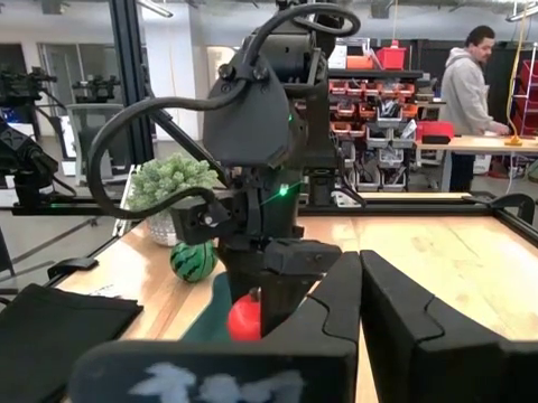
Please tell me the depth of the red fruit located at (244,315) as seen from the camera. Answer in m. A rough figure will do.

0.34 meters

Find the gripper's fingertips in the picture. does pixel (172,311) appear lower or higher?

lower

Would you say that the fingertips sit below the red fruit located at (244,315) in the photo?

no

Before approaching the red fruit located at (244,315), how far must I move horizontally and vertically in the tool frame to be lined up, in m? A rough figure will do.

0.08 meters to the left and 0.17 meters down

